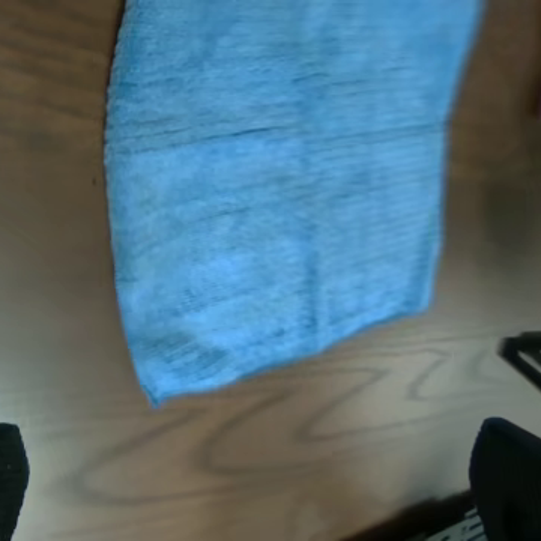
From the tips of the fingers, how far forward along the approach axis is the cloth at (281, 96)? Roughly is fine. Something like 28 cm.
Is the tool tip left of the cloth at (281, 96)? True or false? true
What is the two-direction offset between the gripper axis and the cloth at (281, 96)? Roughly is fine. The gripper should go 3 cm to the right and 3 cm up.
